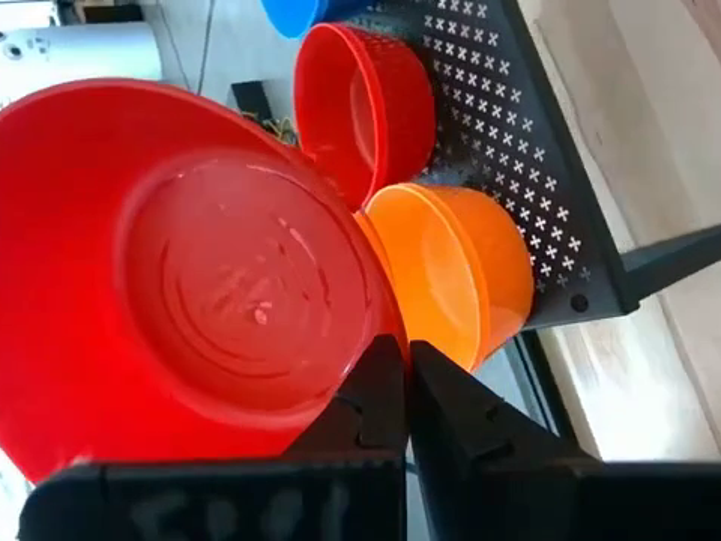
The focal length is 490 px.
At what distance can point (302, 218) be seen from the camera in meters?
0.133

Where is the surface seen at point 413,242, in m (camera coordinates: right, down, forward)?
(0.036, -0.019, 0.329)

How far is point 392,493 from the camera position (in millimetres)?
36

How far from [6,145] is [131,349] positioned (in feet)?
0.221

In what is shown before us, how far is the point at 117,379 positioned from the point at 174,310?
2.7 centimetres

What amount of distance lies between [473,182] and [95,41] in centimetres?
523.0

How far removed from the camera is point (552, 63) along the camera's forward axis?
378 millimetres

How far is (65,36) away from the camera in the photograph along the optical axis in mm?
4267

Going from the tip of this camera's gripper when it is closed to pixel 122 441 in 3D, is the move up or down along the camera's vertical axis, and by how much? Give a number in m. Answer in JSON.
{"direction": "down", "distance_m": 0.030}

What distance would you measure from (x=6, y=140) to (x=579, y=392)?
46.1 centimetres

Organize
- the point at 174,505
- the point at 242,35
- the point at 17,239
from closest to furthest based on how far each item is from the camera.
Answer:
the point at 174,505, the point at 17,239, the point at 242,35

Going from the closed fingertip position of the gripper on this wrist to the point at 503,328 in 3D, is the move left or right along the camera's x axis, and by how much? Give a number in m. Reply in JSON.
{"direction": "right", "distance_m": 0.063}

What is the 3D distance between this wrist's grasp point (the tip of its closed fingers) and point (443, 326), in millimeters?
227

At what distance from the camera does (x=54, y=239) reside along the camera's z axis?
5.37 inches

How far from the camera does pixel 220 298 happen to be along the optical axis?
0.149 m

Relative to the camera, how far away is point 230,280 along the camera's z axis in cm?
14.7

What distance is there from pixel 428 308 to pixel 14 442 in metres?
0.249

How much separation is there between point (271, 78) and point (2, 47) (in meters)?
2.293

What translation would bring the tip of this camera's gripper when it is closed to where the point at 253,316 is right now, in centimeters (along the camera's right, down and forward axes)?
(-4.4, -0.6, 3.8)

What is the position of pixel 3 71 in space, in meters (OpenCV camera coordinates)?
(-2.766, -1.543, 3.784)

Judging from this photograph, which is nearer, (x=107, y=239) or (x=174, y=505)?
(x=174, y=505)

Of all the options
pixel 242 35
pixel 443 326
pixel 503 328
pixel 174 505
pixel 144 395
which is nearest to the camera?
pixel 174 505

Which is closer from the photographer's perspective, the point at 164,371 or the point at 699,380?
the point at 164,371

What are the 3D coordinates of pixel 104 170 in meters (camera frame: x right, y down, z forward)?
(-0.068, -0.027, 0.130)

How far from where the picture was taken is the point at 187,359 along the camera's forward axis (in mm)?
153

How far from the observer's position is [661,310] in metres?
0.352

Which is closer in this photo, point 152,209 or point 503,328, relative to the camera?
point 152,209
